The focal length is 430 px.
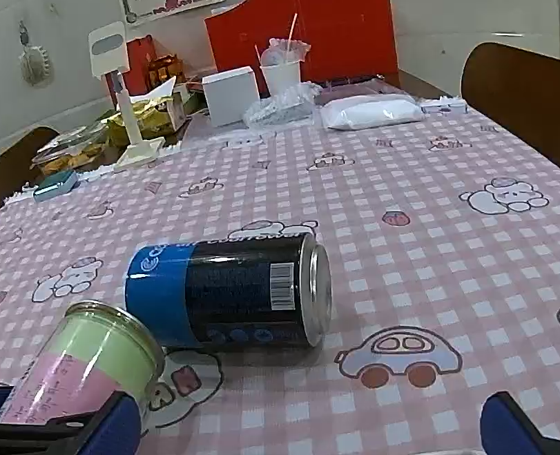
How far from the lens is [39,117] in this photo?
1.14 meters

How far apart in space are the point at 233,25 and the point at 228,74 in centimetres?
20.6

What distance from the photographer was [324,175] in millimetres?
460

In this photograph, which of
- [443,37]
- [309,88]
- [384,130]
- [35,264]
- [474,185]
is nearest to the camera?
[474,185]

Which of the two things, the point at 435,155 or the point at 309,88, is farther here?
the point at 309,88

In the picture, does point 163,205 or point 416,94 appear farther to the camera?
point 416,94

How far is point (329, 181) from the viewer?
0.45 metres

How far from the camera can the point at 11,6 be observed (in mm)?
958

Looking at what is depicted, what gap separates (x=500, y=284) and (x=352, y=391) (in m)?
0.13

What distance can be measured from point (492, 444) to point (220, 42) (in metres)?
0.95

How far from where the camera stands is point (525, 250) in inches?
10.99

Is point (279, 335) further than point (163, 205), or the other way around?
point (163, 205)

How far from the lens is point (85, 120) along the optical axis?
115.0 cm

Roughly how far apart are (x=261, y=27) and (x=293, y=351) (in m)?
0.80

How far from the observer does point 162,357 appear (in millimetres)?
225

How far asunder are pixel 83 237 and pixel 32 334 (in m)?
0.16

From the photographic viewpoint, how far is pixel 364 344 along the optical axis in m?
0.24

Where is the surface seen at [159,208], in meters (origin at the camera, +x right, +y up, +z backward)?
(-0.138, 0.024, -0.477)

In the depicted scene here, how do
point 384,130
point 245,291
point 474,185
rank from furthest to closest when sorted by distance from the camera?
1. point 384,130
2. point 474,185
3. point 245,291

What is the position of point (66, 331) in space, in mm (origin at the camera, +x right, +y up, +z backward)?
(-114, -52, -202)

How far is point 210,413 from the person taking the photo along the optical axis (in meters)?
0.22

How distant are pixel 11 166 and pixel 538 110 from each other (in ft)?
3.38

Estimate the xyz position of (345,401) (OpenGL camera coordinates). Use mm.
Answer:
(33, -90, -206)
